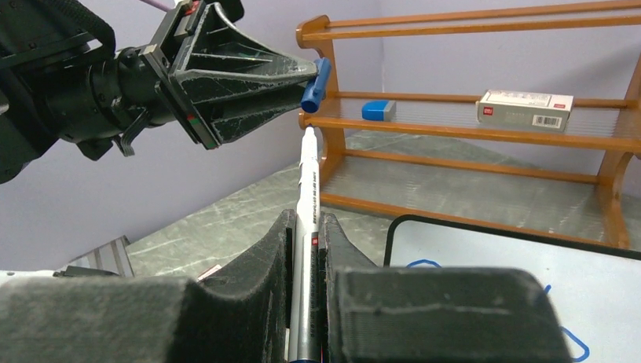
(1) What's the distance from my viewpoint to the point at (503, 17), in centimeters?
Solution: Around 40.8 centimeters.
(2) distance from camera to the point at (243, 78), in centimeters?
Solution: Around 20.1 centimeters.
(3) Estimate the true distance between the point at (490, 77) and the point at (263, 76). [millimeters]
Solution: Around 618 millimeters.
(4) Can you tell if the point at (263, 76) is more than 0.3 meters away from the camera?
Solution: Nope.
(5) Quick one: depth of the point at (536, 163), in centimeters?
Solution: Around 66.7 centimeters.
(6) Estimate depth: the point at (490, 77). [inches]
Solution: Around 26.4 inches.
